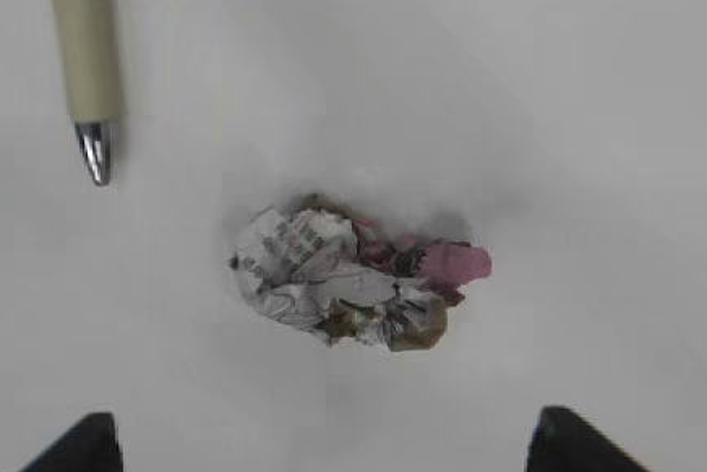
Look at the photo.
Sideways distance, fingertips to the crumpled paper ball? (in millimeters)
9 to the right
in the cam frame, jaws up or down toward the beige pen
up
L/R offset to the beige pen from the tips? (in millimeters)
54 to the left
